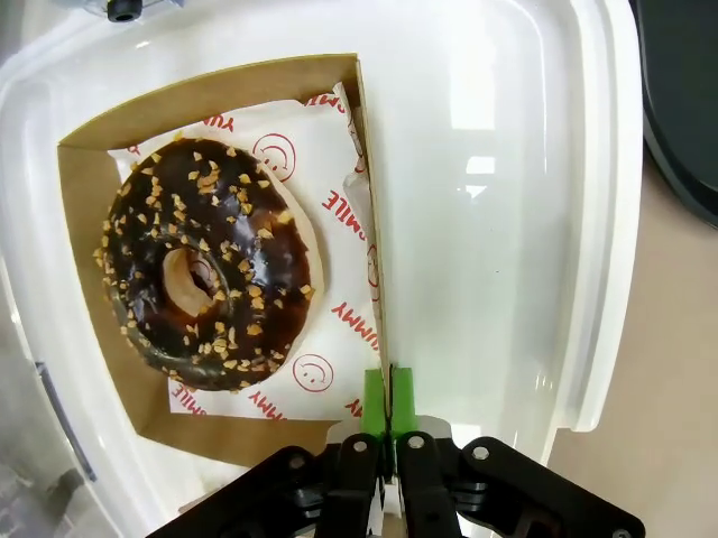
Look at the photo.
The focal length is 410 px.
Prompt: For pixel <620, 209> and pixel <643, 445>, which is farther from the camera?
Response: pixel <643, 445>

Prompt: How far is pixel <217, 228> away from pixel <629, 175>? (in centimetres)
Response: roughly 12.8 centimeters

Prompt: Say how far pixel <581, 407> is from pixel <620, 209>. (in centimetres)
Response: roughly 7.1 centimeters

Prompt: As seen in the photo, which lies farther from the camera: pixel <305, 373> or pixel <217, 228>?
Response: pixel <305, 373>

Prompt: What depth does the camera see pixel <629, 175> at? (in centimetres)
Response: roughly 10.0 centimeters

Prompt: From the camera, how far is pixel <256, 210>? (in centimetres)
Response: roughly 12.1 centimeters

